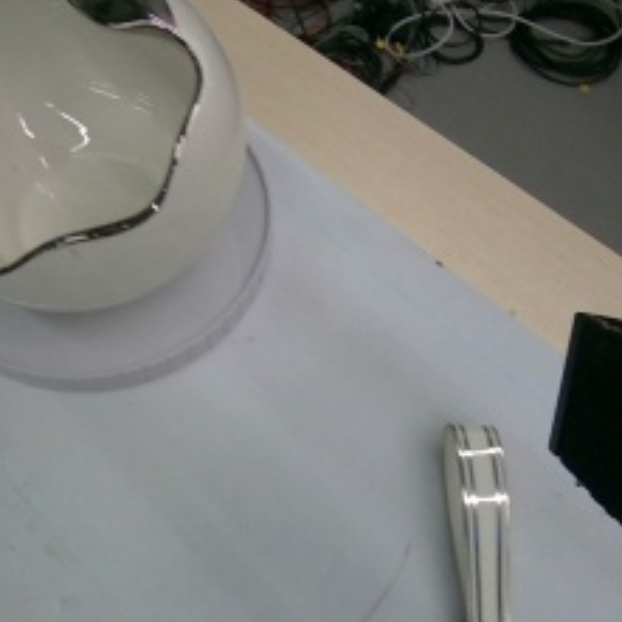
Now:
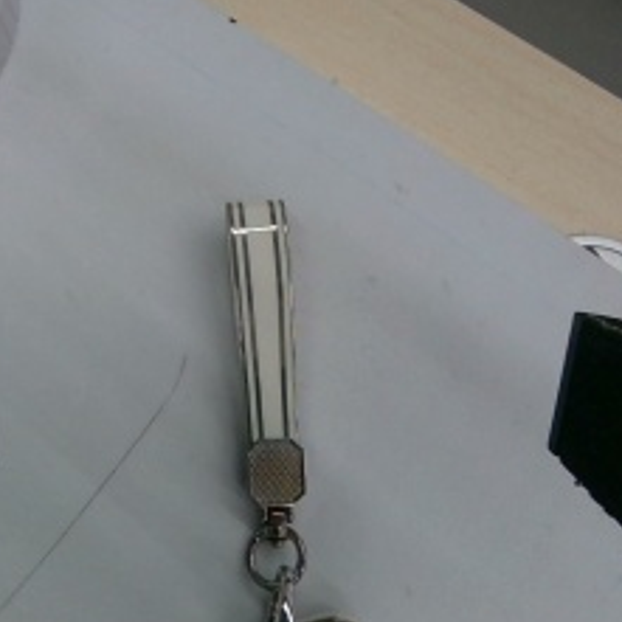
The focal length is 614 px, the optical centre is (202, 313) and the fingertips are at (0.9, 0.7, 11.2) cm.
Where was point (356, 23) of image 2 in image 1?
[529, 263]
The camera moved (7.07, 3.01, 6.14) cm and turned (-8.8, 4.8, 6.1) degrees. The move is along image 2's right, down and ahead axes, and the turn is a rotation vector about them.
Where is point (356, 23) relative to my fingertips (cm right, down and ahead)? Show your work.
Same point in image 1: (529, 263)
Lens distortion: small
Corrected for the turn = (529, 263) rotated by (8.8, -4.8, -6.1) degrees = (462, 138)
Shift in y = 138 - 23 = 115 px
Pixels from centre = 138 - 313 = -175 px
Depth = (focal length * move down - pixels from centre * move ahead) / shift = (614 * 3.01 - (-175) * 6.14) / 115 = (1848.14 - (-1074.5)) / 115 = 2922.64 / 115 = 25.4 cm
Right of the camera = (x - centre x) * depth / focal length = (356 - 202) * 25.4 / 614 = 6.4 cm
Down from the camera = (y - centre y) * depth / focal length = (23 - 313) * 25.4 / 614 = -12.0 cm
Offset = (right, down, depth) - fingertips = (6.4, -12.0, 25.4) - (0.9, 0.7, 11.2) = (5.5, -12.7, 14.2) cm
Would the fingertips close on that exact spot? no
